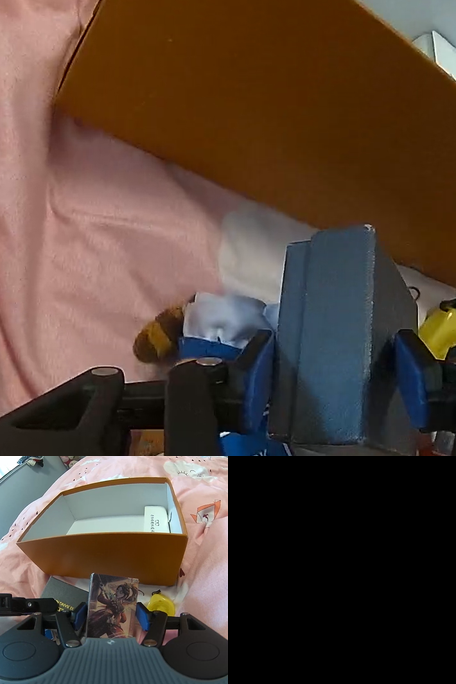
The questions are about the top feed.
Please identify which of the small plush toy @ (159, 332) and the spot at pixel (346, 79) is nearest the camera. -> spot at pixel (346, 79)
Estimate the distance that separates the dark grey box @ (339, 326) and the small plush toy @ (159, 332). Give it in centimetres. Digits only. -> 9.1
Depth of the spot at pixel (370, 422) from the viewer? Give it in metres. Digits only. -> 0.120
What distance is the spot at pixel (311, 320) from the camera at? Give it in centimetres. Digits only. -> 14.3
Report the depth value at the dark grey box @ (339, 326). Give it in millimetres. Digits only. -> 137
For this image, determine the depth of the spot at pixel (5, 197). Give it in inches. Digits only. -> 6.6
